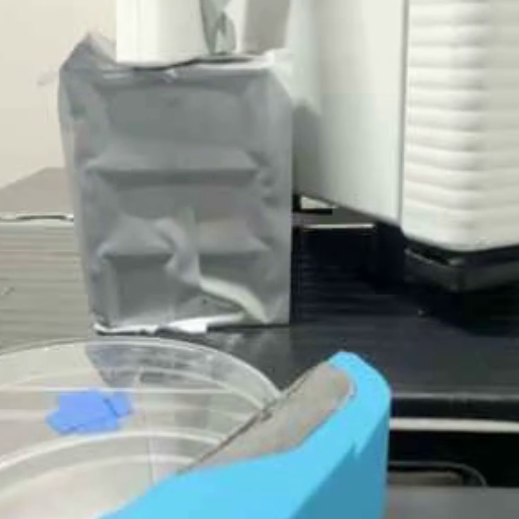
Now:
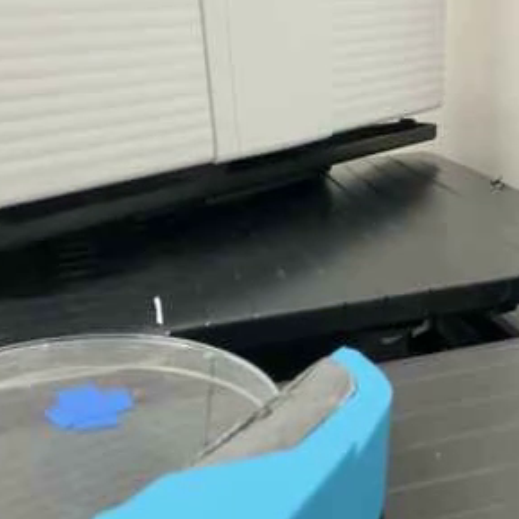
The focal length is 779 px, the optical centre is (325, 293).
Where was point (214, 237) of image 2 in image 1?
out of view
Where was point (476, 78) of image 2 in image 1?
out of view
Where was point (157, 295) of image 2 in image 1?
out of view
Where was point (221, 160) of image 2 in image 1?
out of view
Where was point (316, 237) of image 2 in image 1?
out of view
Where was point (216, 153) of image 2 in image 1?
out of view
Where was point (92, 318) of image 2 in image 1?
out of view
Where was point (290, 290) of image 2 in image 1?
out of view
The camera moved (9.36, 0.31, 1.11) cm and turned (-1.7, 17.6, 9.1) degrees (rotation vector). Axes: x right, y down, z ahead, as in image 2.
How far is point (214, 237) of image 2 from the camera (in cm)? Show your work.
Match in image 1: out of view, so can't triangulate
Estimated depth ≈ 38.3 cm
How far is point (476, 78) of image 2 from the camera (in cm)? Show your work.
Match in image 1: out of view, so can't triangulate
Estimated depth ≈ 55.4 cm
